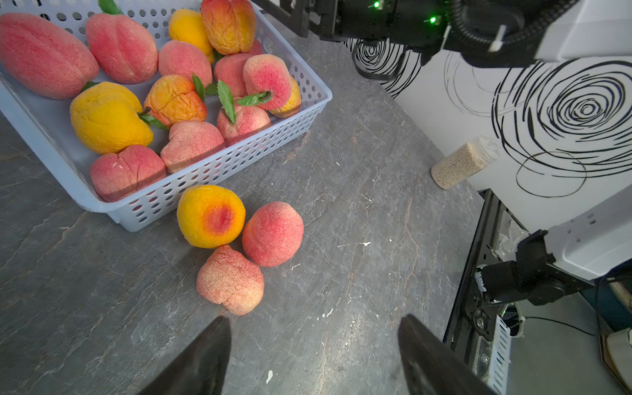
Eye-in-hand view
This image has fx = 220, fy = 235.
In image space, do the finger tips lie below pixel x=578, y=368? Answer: no
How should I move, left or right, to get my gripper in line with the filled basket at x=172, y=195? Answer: left
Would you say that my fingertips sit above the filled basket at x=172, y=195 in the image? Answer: no
